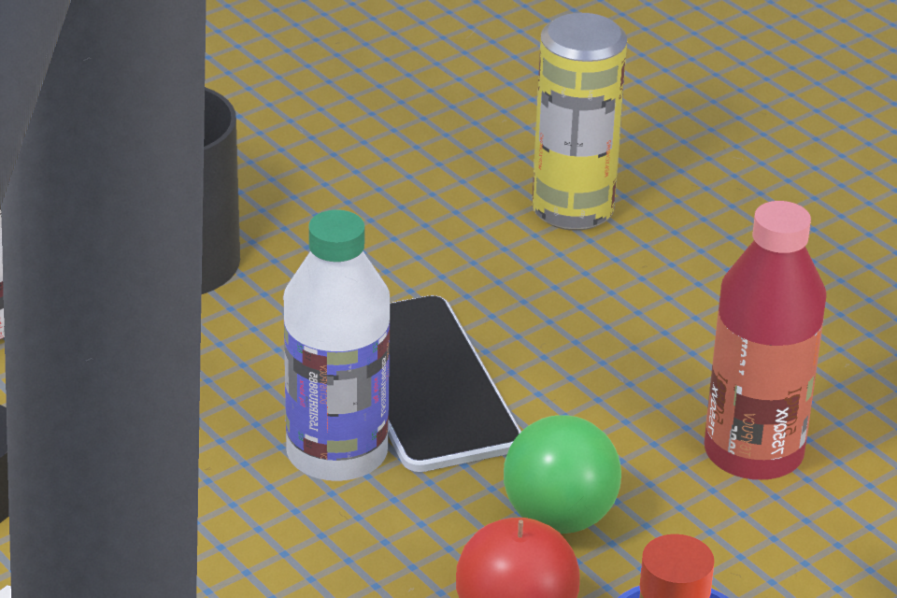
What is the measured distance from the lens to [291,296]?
142.6 cm

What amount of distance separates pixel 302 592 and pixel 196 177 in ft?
1.533

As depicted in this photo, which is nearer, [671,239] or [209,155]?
[209,155]

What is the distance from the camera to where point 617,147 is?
1.654 m

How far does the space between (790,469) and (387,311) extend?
25.1cm

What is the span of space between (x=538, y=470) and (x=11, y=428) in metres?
0.440

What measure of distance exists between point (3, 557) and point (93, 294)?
0.479 meters

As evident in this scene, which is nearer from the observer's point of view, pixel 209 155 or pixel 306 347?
pixel 306 347

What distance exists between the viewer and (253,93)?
1.797 metres

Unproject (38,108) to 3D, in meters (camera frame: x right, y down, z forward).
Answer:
(-0.147, -0.068, 0.947)

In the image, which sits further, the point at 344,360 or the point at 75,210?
the point at 344,360

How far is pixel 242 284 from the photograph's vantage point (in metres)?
1.624

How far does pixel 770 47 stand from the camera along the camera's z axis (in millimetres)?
1862

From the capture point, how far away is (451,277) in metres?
1.635

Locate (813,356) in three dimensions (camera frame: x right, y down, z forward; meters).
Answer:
(0.201, 0.032, 1.450)

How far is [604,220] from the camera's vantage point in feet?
5.507

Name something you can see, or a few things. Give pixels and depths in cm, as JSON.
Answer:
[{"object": "ball", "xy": [562, 473], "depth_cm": 140.8}, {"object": "phone", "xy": [441, 391], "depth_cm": 153.3}]

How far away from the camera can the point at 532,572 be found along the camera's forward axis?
1345 millimetres
